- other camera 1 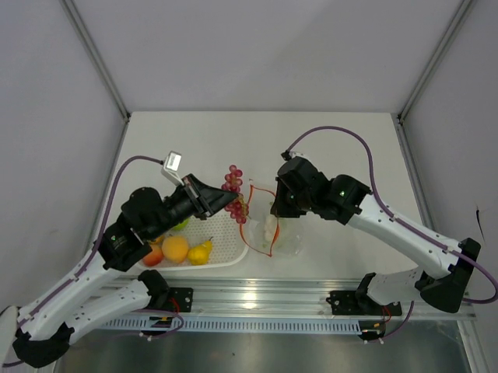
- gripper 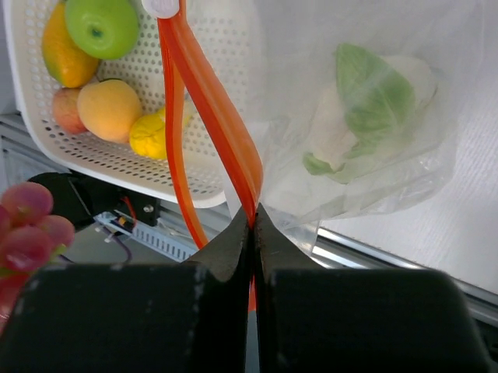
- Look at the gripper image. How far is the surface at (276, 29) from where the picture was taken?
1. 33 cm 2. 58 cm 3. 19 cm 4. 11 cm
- 1. 33 cm
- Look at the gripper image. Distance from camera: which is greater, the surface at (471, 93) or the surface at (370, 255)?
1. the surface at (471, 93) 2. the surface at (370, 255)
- 2. the surface at (370, 255)
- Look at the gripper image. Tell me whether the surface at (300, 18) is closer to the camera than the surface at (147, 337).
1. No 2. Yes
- 1. No
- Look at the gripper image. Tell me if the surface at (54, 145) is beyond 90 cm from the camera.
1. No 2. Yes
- 1. No
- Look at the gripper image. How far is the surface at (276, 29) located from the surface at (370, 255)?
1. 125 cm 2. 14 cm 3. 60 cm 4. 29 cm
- 4. 29 cm
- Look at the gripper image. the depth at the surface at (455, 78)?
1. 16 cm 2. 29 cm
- 2. 29 cm
